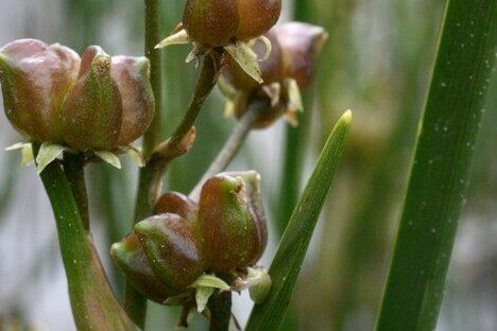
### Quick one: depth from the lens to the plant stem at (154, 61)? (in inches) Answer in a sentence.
The distance between the lens and the plant stem at (154, 61) is 4.8 in.

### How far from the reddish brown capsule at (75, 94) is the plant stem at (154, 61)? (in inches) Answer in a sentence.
The actual distance between the plant stem at (154, 61) and the reddish brown capsule at (75, 94) is close to 0.3 in.

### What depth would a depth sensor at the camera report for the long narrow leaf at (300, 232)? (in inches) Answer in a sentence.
The depth of the long narrow leaf at (300, 232) is 4.7 in.

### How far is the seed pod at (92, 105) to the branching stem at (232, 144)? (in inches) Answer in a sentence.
Measured point to point, the seed pod at (92, 105) and the branching stem at (232, 144) are 0.7 in apart.

